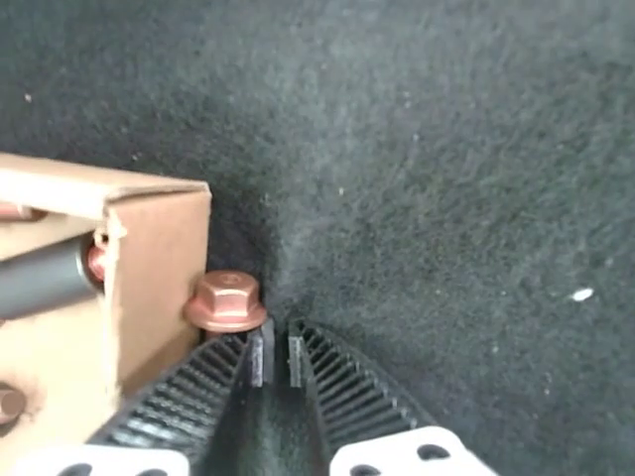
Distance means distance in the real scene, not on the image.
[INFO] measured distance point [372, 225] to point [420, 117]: 1.3 inches
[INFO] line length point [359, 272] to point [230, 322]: 1.6 inches
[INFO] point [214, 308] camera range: 4.8 inches
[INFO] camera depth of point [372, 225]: 5.1 inches
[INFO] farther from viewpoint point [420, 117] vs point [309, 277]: point [309, 277]
